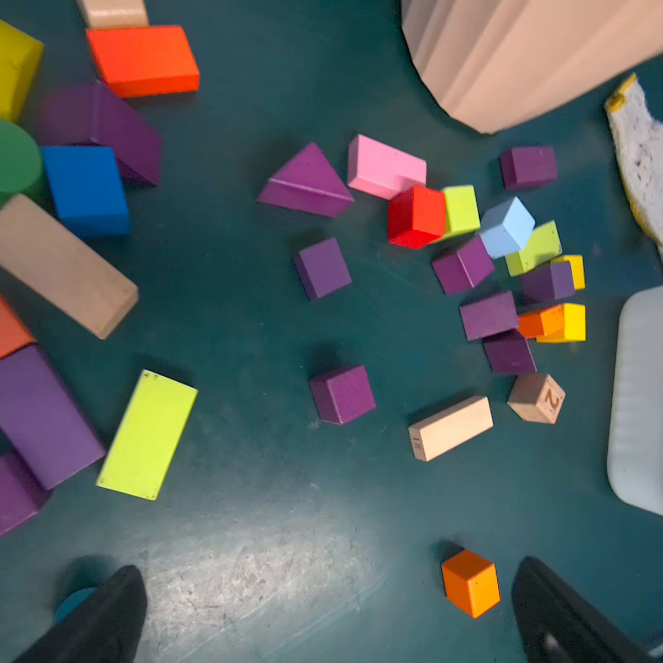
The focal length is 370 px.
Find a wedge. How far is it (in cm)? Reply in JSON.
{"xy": [305, 184], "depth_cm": 22.3}
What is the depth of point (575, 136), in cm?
38.9
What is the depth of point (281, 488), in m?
0.244
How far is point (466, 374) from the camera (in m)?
0.317
